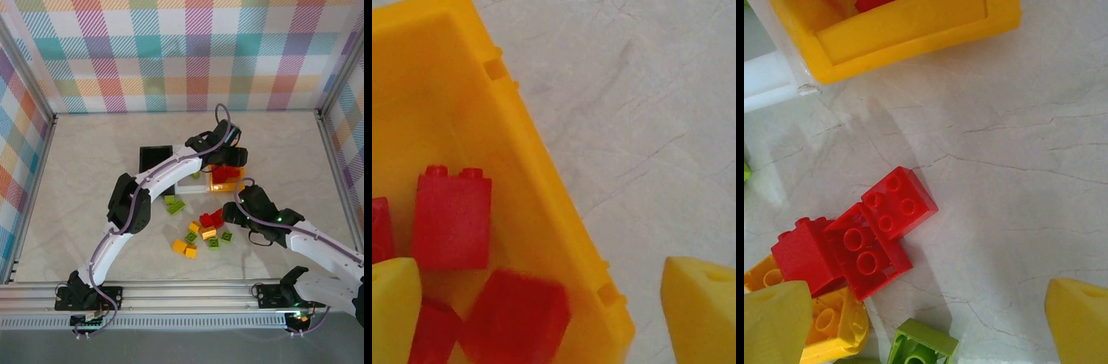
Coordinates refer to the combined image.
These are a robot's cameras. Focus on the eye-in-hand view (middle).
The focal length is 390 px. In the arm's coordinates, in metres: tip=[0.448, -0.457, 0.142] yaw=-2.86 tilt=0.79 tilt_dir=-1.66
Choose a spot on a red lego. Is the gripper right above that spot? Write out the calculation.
Red lego: at (517, 319)
Going straight down, the gripper lands at: (473, 261)
Error right in the picture ≈ 0.015 m
Error up in the picture ≈ -0.021 m
Picture right, in the arm's axes = (cos(yaw), sin(yaw)) = (cos(-2.86), sin(-2.86)) = (-0.961, -0.278)
Picture up, in the arm's axes = (-sin(yaw), cos(yaw)) = (0.278, -0.961)
Move = error right × picture right + error up × picture up = 0.015 × (-0.961, -0.278) + (-0.021) × (0.278, -0.961) = (-0.020, 0.016) m
New position = tip + move = (0.448, -0.457) + (-0.020, 0.016) = (0.428, -0.441) m
Length of the move = √((-0.020)² + 0.016²) = 0.026 m
Lined up (within 0.02 m)? 0.026 ≥ 0.02, so no
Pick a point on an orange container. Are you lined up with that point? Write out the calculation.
Orange container: at (514, 110)
Going straight down, the gripper lands at: (473, 261)
Error right in the picture ≈ 0.004 m
Error up in the picture ≈ 0.053 m
Picture right, in the arm's axes = (cos(yaw), sin(yaw)) = (cos(-2.86), sin(-2.86)) = (-0.961, -0.278)
Picture up, in the arm's axes = (-sin(yaw), cos(yaw)) = (0.278, -0.961)
Move = error right × picture right + error up × picture up = 0.004 × (-0.961, -0.278) + 0.053 × (0.278, -0.961) = (0.011, -0.052) m
New position = tip + move = (0.448, -0.457) + (0.011, -0.052) = (0.459, -0.509) m
Length of the move = √(0.011² + (-0.052)²) = 0.053 m
Lined up (within 0.02 m)? 0.053 ≥ 0.02, so no
